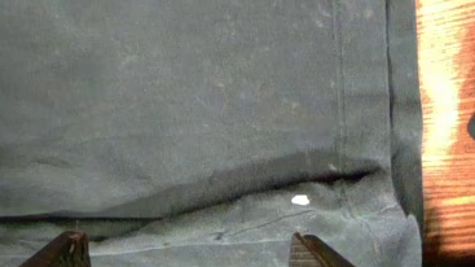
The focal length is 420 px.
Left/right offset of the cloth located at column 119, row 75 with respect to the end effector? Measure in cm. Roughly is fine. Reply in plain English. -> 4 centimeters to the left to line up with the cloth located at column 119, row 75.
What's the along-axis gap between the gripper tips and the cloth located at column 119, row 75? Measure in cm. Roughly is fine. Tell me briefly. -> Something like 15 centimeters.
